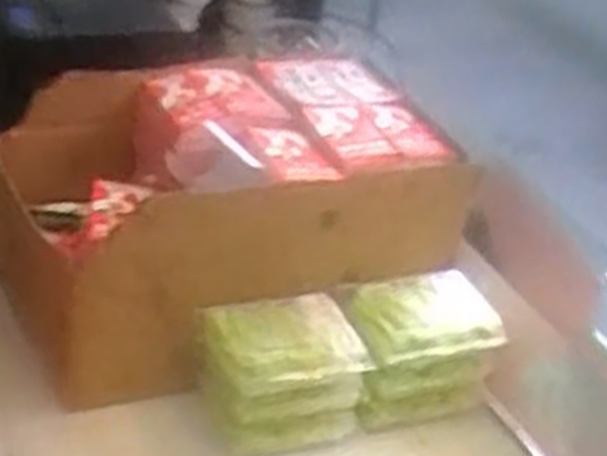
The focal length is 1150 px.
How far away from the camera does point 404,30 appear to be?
1.078m

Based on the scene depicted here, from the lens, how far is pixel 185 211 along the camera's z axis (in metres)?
0.779

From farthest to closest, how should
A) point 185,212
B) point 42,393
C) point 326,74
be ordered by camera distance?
point 326,74
point 42,393
point 185,212

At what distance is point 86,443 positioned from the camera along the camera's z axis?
2.754 feet

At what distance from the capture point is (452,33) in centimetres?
111.1

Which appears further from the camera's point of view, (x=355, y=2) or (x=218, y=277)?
(x=355, y=2)

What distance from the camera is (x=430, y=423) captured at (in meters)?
0.900

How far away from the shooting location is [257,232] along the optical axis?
2.671 ft

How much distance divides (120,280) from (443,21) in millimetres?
455

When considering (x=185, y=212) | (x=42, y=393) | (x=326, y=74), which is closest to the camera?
(x=185, y=212)

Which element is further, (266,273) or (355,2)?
(355,2)

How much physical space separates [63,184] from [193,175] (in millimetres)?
146

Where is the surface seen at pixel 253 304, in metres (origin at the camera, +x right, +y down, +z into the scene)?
(-0.037, 0.056, 0.845)

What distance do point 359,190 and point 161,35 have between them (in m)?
0.212

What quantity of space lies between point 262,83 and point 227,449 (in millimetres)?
299

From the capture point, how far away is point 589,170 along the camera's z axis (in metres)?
1.228

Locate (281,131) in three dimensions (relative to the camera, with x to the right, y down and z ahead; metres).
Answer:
(-0.017, -0.074, 0.885)

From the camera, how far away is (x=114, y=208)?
0.884m

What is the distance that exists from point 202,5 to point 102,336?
37.2cm

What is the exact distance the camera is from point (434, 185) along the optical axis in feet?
2.918

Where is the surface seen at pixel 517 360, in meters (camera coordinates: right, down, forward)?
(0.165, 0.102, 0.907)

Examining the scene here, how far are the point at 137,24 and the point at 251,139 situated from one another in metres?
0.134

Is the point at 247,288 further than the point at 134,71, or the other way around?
the point at 134,71
